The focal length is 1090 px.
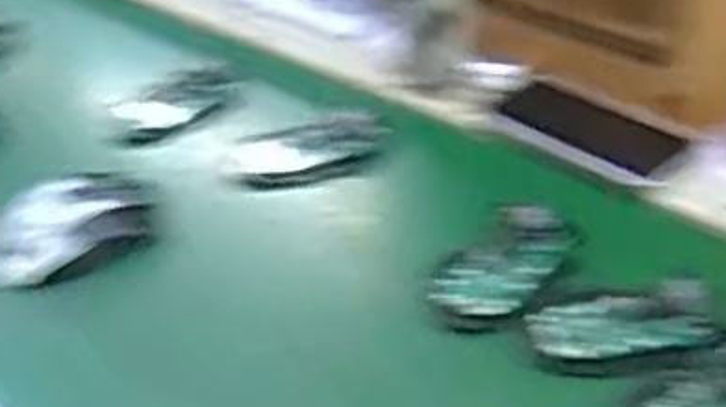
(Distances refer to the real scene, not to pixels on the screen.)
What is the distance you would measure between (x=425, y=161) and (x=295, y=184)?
3.85 inches

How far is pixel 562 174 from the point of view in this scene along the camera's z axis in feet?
2.469

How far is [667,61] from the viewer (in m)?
0.780

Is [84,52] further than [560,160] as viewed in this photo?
Yes

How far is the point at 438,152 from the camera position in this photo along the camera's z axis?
801 millimetres

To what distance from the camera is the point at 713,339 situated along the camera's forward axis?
0.605m

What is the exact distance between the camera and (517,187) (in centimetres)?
75.2

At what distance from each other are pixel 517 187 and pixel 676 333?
17.8 centimetres

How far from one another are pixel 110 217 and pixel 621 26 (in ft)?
1.268

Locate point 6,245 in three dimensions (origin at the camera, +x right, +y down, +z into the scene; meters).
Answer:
(-0.233, 0.027, 0.734)

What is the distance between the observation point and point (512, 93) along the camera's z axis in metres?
0.865

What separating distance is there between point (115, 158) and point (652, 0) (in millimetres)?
422

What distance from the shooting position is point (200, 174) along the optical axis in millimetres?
827

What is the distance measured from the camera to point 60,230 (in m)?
0.737

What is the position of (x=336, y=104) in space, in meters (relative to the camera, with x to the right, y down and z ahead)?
(-0.021, -0.079, 0.868)

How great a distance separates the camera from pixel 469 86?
2.841 feet

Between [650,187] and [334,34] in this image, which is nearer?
[650,187]

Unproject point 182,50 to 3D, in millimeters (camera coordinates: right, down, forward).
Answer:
(-159, -136, 980)

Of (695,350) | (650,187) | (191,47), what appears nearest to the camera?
(695,350)

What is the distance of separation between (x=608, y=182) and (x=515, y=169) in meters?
0.067

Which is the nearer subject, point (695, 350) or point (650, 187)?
point (695, 350)

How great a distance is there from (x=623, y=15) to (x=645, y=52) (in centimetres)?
3.2

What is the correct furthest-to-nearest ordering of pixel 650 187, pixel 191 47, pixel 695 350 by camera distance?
1. pixel 191 47
2. pixel 650 187
3. pixel 695 350
